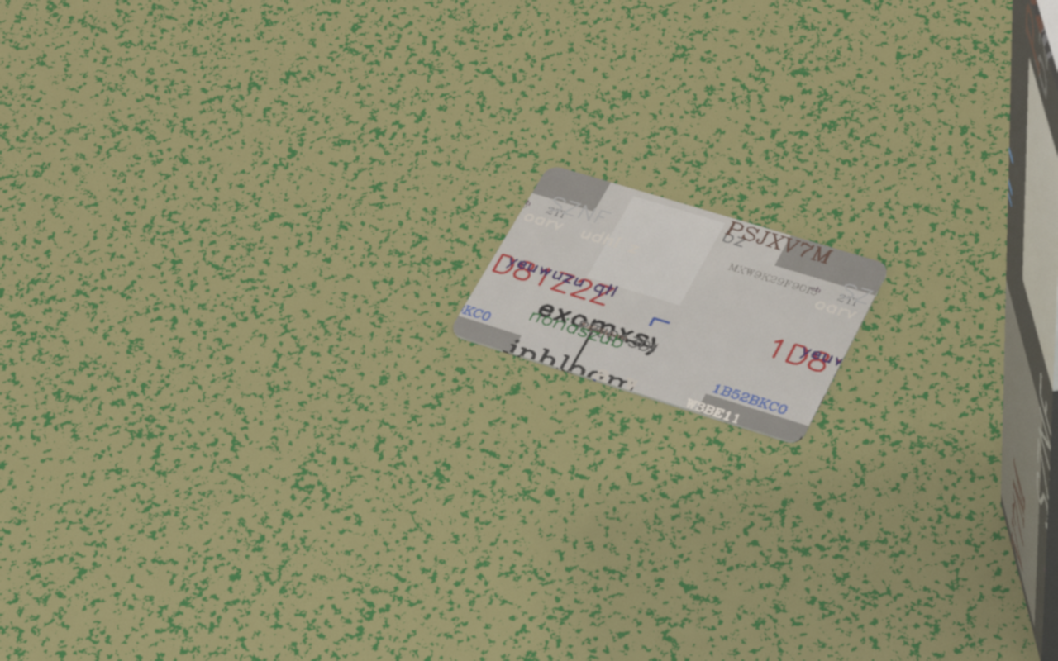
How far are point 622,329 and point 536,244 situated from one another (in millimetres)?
33

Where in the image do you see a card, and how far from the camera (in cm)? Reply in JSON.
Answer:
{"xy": [672, 303], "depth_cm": 75.0}

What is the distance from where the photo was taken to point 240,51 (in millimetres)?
814

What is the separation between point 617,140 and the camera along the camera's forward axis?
0.784 m

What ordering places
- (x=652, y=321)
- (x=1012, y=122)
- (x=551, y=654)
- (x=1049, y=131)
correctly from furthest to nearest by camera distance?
(x=652, y=321), (x=551, y=654), (x=1012, y=122), (x=1049, y=131)

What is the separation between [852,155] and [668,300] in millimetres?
60

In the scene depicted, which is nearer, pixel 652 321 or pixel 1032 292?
pixel 1032 292

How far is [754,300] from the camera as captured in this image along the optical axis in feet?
2.457

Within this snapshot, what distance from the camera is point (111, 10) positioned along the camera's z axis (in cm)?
82.7

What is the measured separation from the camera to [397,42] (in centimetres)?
81.1

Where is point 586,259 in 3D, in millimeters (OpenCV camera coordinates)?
(13, -16, 761)

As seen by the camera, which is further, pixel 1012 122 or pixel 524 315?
pixel 524 315

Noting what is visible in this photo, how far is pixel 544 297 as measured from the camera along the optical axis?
2.478 feet

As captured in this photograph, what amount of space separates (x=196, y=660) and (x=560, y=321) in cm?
11.6

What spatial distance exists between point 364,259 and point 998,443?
0.154 m

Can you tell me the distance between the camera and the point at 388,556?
716 millimetres

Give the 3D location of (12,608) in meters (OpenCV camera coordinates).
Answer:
(-0.112, 0.060, 0.717)

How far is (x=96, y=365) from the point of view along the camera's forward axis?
75.7cm
